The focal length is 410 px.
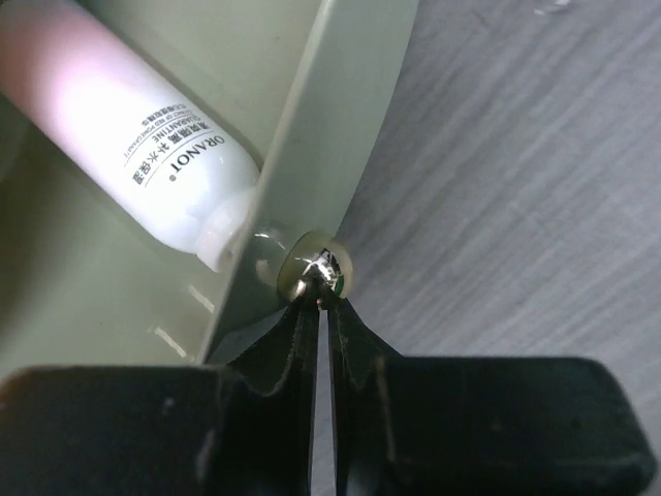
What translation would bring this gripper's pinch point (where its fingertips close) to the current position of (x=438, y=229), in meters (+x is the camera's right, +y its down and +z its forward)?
(0.045, -0.026, 0.010)

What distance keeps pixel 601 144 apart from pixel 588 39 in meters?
0.033

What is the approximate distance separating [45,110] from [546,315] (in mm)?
203

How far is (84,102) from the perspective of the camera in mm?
145

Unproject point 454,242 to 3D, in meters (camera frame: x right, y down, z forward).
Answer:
(0.048, -0.003, 0.158)

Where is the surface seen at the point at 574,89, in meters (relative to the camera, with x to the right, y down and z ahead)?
(0.079, -0.052, 0.131)

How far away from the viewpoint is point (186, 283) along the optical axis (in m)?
0.191

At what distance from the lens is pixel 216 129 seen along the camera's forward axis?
0.488ft

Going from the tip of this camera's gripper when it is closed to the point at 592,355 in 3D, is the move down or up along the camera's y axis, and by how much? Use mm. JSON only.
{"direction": "down", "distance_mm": 21}

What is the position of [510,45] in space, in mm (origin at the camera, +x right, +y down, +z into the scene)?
(60, -68, 134)

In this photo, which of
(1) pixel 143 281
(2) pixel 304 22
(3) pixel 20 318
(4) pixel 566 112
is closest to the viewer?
(4) pixel 566 112

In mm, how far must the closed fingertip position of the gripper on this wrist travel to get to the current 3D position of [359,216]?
41

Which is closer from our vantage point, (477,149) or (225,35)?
(477,149)

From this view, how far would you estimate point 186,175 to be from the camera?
13.5 cm

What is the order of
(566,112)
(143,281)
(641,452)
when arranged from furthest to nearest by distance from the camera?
(143,281) > (566,112) > (641,452)

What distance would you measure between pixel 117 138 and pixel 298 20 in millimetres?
81

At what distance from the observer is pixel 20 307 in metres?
0.224

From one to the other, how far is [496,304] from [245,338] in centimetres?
9.7

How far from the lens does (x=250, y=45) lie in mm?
164

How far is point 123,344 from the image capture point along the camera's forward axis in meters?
0.214

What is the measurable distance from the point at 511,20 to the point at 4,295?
0.276m

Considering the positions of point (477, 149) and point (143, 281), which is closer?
point (477, 149)

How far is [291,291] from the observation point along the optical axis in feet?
0.437

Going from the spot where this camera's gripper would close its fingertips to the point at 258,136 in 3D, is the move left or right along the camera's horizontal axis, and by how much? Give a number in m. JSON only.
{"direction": "left", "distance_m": 0.027}

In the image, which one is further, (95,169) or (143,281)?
(143,281)

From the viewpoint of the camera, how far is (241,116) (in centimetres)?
16.9

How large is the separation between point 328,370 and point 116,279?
118mm
